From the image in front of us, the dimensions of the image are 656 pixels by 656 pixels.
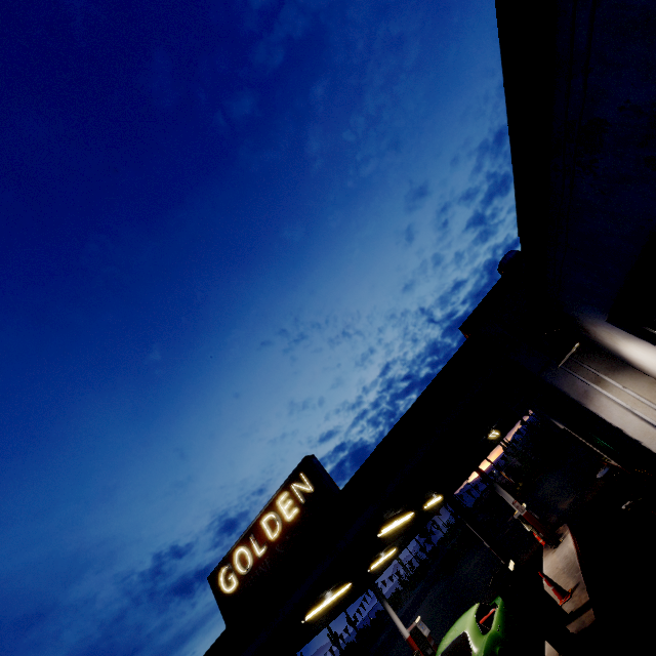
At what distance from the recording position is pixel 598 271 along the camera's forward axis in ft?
11.1

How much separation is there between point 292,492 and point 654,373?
29.0 ft

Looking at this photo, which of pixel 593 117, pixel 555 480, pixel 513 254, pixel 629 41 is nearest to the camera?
pixel 629 41

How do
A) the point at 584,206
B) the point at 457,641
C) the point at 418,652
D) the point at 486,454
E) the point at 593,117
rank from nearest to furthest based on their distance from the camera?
the point at 593,117 < the point at 584,206 < the point at 457,641 < the point at 418,652 < the point at 486,454

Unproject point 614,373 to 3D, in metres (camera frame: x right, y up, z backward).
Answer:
(4.51, -0.72, -5.16)

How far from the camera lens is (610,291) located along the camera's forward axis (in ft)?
11.8

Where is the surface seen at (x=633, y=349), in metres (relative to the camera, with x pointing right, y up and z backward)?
(4.16, -0.29, -4.46)

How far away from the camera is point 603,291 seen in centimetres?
368

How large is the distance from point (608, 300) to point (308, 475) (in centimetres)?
851

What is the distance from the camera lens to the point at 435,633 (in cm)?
1962

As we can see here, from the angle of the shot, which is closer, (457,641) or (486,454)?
(457,641)

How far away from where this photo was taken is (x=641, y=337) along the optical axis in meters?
4.05

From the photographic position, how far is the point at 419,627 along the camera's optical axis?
14.6 m

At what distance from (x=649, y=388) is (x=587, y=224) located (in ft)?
12.2

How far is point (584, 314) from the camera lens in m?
4.54

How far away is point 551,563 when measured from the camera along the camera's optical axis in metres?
11.5

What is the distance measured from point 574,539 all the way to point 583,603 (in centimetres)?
567

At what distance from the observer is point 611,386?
5141 millimetres

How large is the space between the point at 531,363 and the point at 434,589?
40.7m

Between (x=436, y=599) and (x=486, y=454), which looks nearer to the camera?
(x=486, y=454)

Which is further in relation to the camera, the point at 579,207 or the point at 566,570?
the point at 566,570

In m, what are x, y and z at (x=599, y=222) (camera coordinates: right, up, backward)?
(2.27, 0.88, -2.75)

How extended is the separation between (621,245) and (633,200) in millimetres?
644
